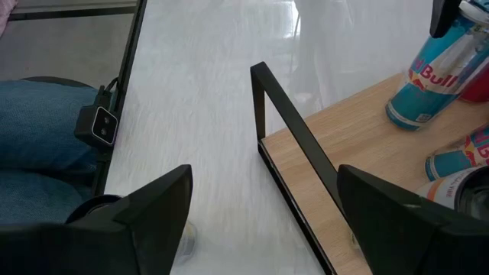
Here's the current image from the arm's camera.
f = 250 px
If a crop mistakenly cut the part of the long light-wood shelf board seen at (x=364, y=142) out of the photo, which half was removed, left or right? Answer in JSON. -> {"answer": "right"}
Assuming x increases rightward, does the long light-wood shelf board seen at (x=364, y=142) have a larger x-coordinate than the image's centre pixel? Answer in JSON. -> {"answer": "yes"}
